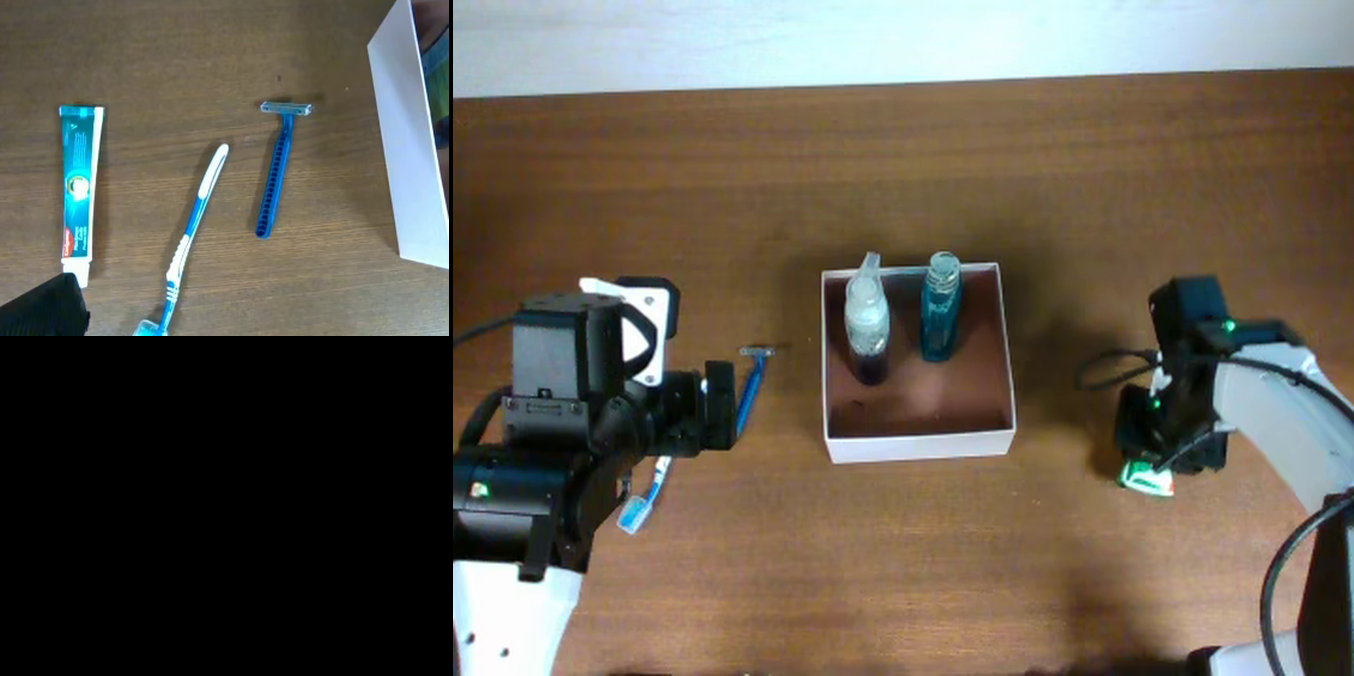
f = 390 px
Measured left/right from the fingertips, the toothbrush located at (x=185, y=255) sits 7.1cm to the left.
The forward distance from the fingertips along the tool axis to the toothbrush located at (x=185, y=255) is 17.0cm.
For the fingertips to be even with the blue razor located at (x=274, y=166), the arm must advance 21.5cm.
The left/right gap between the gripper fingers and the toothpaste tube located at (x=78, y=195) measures 15.2cm to the left.
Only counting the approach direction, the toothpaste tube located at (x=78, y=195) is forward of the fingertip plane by 18.3cm.
